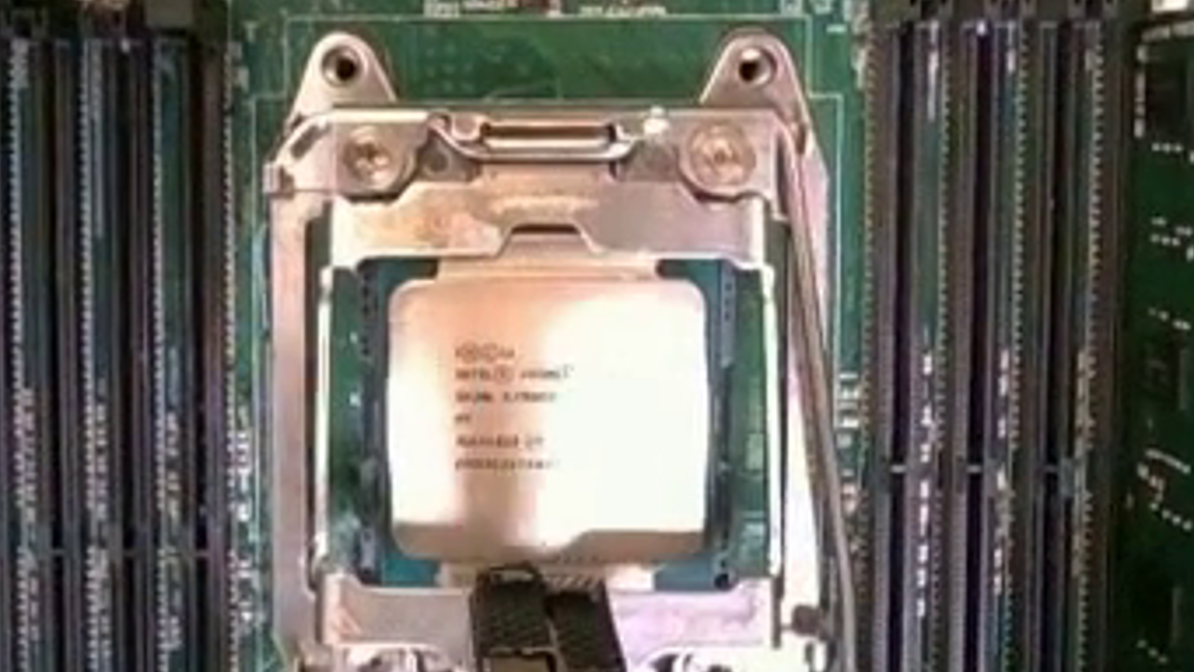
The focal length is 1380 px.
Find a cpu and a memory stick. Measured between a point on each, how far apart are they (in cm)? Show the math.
Cpu: pixel (551, 411), depth ~ 18.3 cm
Memory stick: pixel (1188, 421), depth ~ 16.5 cm
Offset in the image plane ~ 7.5 cm
Depth offset = 18.3 - 16.5 = 1.8 cm
Total distance = sqrt(offset in the image plane**2 + depth offset**2) = sqrt(7.5**2 + 1.8**2) = 7.7 cm
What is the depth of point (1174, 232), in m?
0.167
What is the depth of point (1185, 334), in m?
0.166
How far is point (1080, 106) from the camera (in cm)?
18.1
